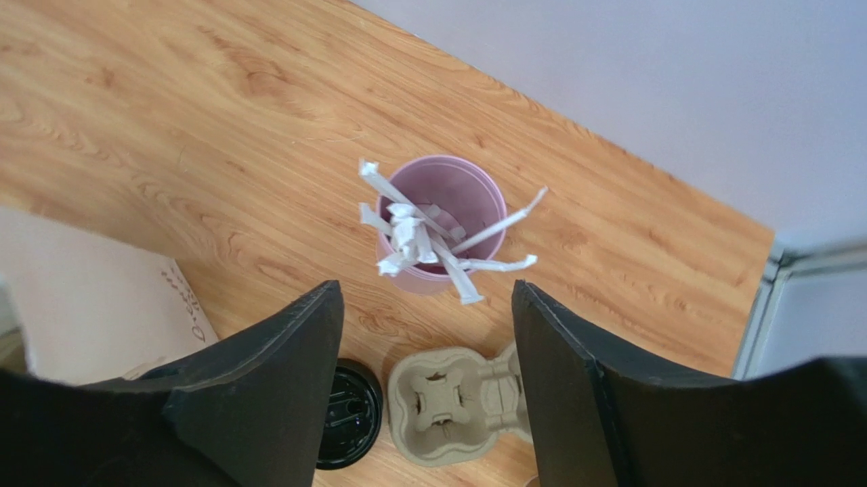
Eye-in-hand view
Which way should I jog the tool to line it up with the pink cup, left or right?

right

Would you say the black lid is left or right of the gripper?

left

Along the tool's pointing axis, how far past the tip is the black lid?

approx. 1.9 in

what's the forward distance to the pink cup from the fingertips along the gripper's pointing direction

approx. 8.7 in

